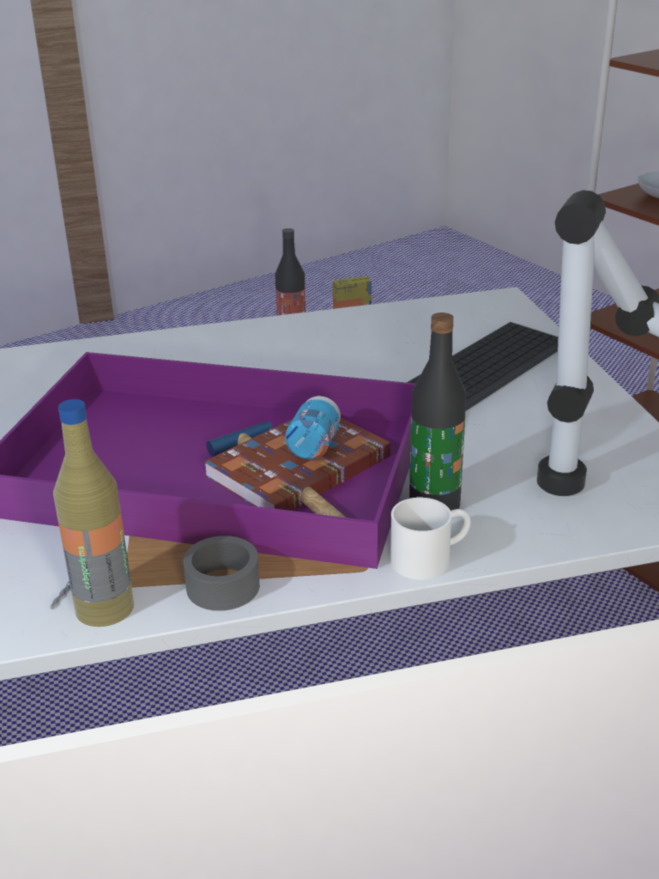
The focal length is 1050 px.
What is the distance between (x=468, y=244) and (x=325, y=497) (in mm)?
3145

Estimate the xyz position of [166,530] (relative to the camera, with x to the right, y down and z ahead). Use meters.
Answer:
(-0.230, 0.129, 1.481)

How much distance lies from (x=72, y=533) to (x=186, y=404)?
59.0 centimetres

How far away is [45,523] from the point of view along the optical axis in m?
1.527

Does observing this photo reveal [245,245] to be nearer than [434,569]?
No

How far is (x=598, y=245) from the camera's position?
54.95 inches

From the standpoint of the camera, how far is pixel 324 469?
1.592 meters

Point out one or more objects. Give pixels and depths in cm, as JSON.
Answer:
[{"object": "book", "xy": [288, 474], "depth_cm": 158.1}, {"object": "mug", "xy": [423, 546], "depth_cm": 137.8}]

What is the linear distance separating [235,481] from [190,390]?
12.30 inches

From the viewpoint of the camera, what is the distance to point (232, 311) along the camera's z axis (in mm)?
3959

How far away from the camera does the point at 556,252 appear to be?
13.745 feet

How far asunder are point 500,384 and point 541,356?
0.134 m

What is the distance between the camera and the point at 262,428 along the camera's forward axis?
170.2 centimetres

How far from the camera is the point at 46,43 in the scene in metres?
3.377

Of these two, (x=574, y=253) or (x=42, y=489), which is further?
(x=42, y=489)

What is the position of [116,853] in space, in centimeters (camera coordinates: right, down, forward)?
(-22.0, 42.7, 108.4)

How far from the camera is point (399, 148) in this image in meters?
4.386

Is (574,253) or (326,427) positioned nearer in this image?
(574,253)
